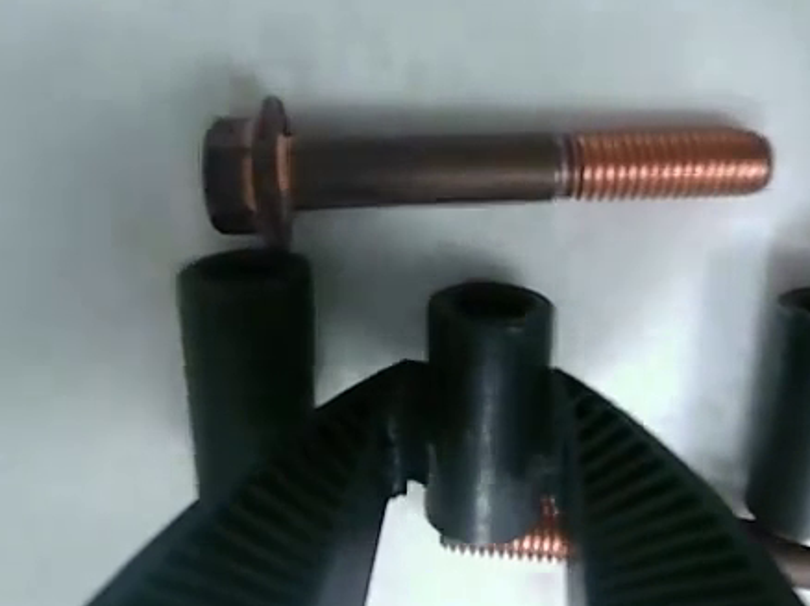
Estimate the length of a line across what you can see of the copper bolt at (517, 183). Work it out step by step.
True size ≈ 8.4 cm
Opposite edges: (201, 166), (737, 195)
Size in pixels = √((737 - 201)² + (195 - 166)²) = 537 px
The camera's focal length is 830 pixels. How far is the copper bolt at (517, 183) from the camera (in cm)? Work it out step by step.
Distance from the camera = focal length · true size / size in pixels = 830 · 8.4 / 537 = 13.0 cm
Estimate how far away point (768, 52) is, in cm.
13.3
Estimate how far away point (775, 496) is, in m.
0.149
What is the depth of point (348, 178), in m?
0.129
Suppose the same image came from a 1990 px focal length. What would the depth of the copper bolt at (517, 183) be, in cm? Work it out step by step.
Distance from the camera = focal length · true size / size in pixels = 1990 · 8.4 / 537 = 31.1 cm
